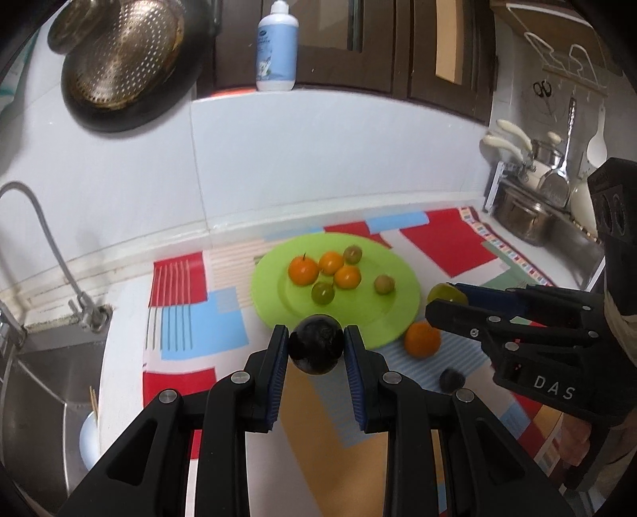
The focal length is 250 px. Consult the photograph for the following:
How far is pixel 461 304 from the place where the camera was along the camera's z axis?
125 millimetres

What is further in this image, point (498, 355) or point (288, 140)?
point (288, 140)

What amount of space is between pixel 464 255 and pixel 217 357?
43.8 centimetres

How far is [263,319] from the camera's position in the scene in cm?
25.5

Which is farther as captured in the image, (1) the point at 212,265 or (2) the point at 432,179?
(2) the point at 432,179

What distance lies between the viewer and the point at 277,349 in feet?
0.327

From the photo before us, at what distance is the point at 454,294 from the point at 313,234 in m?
0.281

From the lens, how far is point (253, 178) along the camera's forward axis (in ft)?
1.113

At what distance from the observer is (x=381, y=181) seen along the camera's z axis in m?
0.428

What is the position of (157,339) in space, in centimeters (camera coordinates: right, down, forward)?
(-18.2, 8.0, 23.0)

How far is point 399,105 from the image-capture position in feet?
1.106

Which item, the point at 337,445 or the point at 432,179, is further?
the point at 432,179

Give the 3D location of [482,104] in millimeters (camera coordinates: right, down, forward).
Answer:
(473, -468, 450)

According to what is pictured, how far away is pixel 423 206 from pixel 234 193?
1.269ft

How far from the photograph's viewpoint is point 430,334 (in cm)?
22.9

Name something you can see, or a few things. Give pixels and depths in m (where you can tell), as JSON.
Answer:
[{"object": "colander", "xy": [120, 60]}, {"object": "green fruit", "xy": [446, 293], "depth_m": 0.140}, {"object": "sink", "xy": [36, 398]}, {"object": "bottle", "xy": [278, 44]}, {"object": "green plate", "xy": [390, 314], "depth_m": 0.275}, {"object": "small dark fruit", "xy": [452, 380], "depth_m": 0.195}]

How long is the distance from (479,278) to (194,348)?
0.435 metres

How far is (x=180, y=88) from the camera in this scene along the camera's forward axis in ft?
0.667
